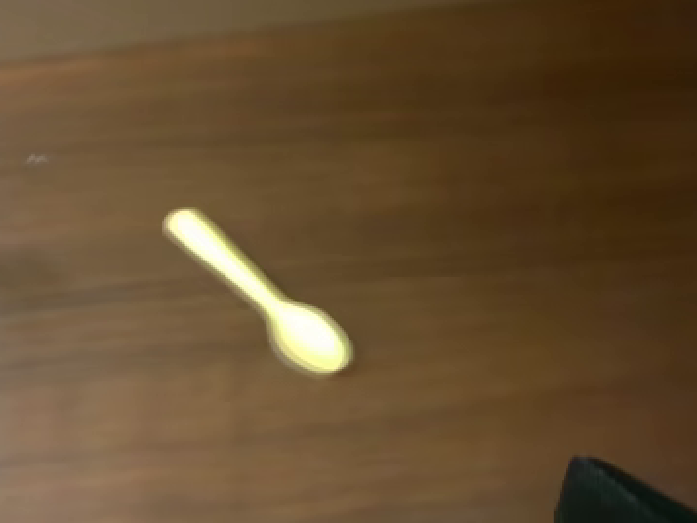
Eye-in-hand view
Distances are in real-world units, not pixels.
### The spot at 328,244 is how far from the spot at 198,10? Roughly is fine.
227 mm

### The spot at 315,237 is how far from the spot at 395,170? Roughly is fine.
83 mm

### The spot at 325,118 is how far from the spot at 647,289? Roughly is fine.
253 mm

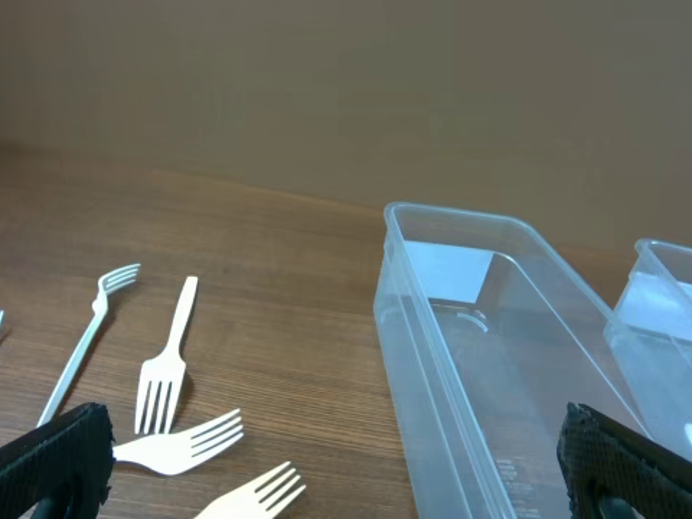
### The spot at 368,240 is how far from the spot at 463,302? Roughly is fine.
145 mm

### The spot at 23,398 is how far from the spot at 480,466? Roughly is fine.
269 mm

### The spot at 637,33 is how far from the spot at 108,302? Roughly is fine.
593 mm

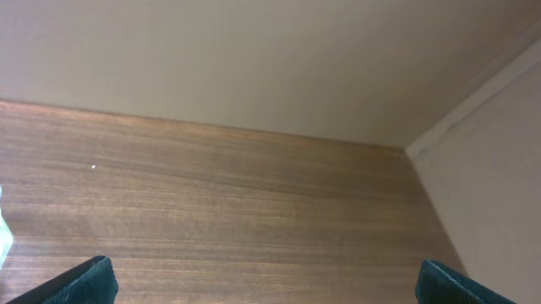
### The spot at 540,108 is how far from the spot at 132,265? Roughly is fine.
634 mm

### The spot at 119,25 is how far from the spot at 488,195? Roughly is fine.
636 mm

### The spot at 233,282 is how far from the spot at 72,226? Roughly is fine.
210 mm

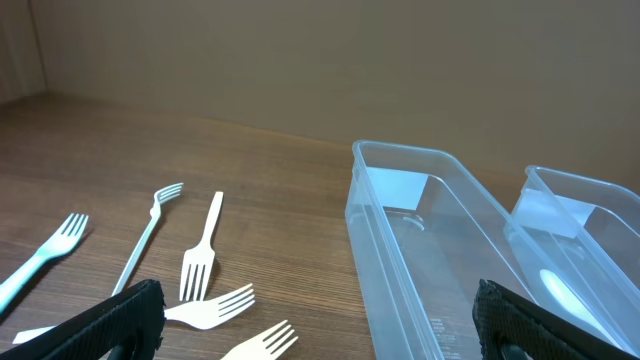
### The spot at 614,32 is how far from the spot at 151,251? Roughly is fine.
712 mm

### The spot at 447,228 is how far from the spot at 233,318? Roughly is fine.
273 mm

### The spot at 264,96 is how far from the spot at 30,35? Roughly is fine.
422 mm

